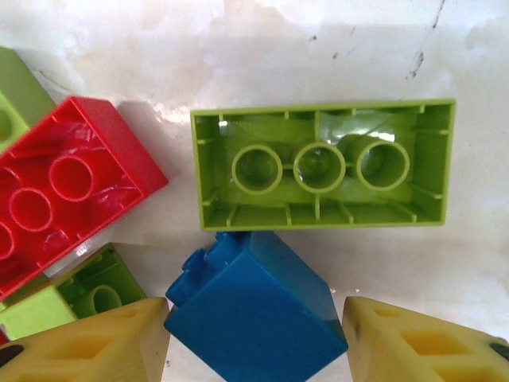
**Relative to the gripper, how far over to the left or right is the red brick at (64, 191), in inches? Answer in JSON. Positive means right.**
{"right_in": -2}

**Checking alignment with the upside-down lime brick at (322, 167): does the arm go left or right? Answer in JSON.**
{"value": "right"}

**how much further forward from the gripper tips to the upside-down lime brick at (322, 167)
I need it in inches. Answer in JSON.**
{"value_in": 1}

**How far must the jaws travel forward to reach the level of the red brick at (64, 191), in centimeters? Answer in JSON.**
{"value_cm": 1}

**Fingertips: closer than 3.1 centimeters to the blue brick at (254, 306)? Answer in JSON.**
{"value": true}

